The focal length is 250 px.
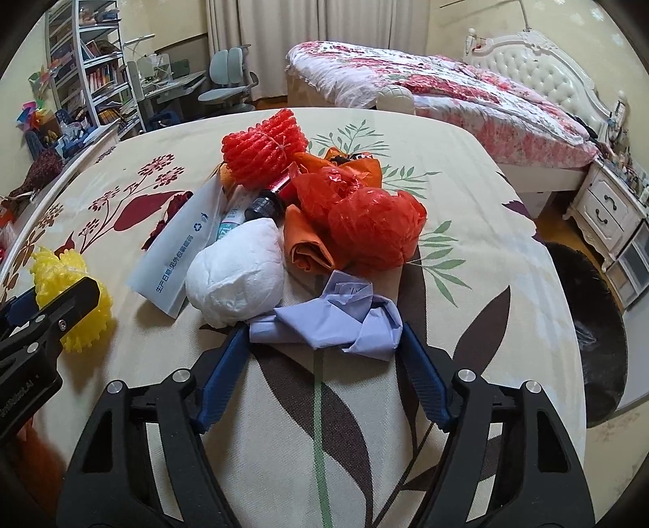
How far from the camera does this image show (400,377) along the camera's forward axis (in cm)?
10.8

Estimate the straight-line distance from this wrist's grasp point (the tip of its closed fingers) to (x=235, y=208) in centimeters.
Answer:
10.6

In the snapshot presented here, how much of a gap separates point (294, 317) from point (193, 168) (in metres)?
0.229

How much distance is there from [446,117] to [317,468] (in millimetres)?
754

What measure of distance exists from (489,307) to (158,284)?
0.642 feet

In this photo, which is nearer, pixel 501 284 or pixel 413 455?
pixel 413 455

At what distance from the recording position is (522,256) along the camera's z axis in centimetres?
15.7

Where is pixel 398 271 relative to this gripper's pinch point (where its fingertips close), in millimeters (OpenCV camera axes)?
(43, -31, 17)

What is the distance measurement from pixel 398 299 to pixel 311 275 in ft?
0.169

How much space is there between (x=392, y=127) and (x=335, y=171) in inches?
8.93

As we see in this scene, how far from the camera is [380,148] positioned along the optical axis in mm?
248

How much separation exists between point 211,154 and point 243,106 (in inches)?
92.87

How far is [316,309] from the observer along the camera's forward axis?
10.6cm

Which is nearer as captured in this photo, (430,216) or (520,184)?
(430,216)

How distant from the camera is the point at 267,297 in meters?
0.111

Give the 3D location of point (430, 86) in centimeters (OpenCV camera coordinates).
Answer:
(29.0, -48.1, 51.8)

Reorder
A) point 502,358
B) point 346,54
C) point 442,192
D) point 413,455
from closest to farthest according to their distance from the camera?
point 413,455 → point 502,358 → point 442,192 → point 346,54

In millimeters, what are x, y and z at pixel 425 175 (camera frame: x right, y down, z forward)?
(95, -83, 216)

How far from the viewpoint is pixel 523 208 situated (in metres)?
0.201

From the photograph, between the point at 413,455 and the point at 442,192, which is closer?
the point at 413,455

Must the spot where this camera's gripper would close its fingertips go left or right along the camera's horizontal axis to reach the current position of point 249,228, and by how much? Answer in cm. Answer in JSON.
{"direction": "left", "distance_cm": 3.9}

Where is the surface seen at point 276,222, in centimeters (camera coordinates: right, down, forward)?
(-3.3, -2.7, 16.7)

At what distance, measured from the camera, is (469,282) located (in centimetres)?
14.1

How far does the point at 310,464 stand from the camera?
8.2cm

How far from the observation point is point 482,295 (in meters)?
0.136

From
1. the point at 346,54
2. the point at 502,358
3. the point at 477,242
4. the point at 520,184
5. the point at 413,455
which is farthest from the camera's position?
the point at 346,54

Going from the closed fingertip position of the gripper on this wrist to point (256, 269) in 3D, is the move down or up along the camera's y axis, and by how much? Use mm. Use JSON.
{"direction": "up", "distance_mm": 33}
